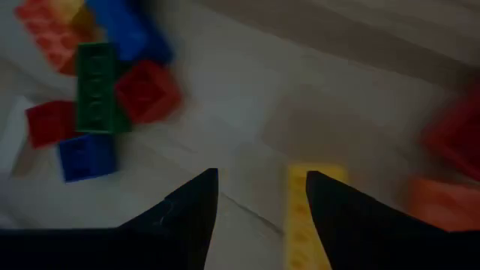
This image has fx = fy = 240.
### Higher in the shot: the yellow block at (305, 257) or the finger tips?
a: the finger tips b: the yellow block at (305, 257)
a

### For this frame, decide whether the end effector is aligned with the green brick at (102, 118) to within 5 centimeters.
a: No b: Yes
a

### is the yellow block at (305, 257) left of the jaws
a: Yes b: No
b

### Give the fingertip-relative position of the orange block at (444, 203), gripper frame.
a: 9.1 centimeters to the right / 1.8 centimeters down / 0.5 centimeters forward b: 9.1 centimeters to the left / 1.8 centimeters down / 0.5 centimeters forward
a

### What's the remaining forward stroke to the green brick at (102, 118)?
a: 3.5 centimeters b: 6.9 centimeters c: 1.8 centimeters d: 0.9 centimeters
b

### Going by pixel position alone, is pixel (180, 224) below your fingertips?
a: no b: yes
b

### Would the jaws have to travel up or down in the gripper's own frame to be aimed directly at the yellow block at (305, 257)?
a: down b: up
a

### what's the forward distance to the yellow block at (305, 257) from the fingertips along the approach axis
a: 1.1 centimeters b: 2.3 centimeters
a

